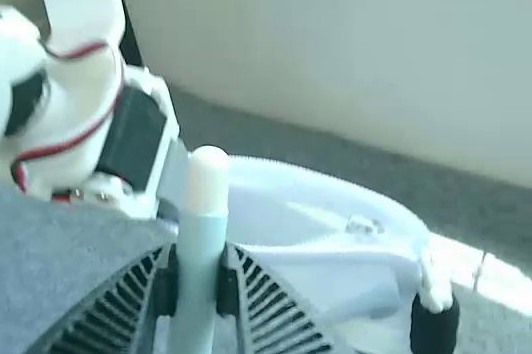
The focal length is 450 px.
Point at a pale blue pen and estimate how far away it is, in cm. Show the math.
Position in the image: (197, 231)
Endpoints: (178, 276), (217, 281)
Apparent span = √((217 − 178)² + (281 − 276)²) = 39 px
Real span ≈ 1.1 cm
Depth = focal length × real span ÷ apparent span = 450 × 1.1 ÷ 39 = 12.7 cm
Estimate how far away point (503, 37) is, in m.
0.39
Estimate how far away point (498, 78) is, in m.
0.41
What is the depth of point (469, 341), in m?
0.34
